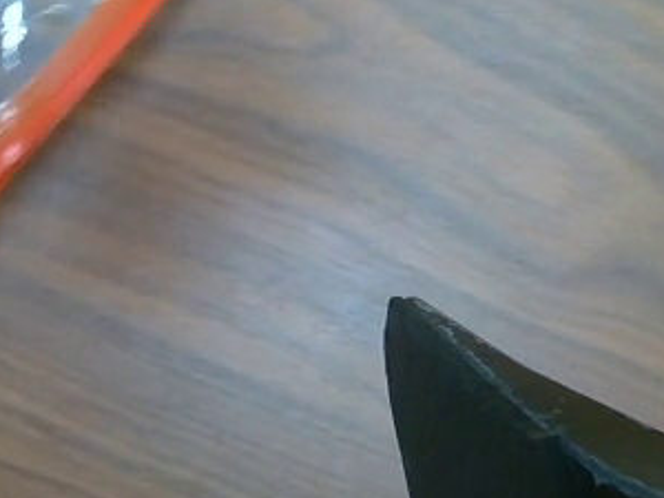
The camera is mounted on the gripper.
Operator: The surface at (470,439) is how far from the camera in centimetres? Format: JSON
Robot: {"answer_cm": 10.5}
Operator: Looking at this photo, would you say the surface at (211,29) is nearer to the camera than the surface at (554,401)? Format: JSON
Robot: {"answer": false}
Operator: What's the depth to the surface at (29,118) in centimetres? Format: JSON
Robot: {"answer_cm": 23.0}
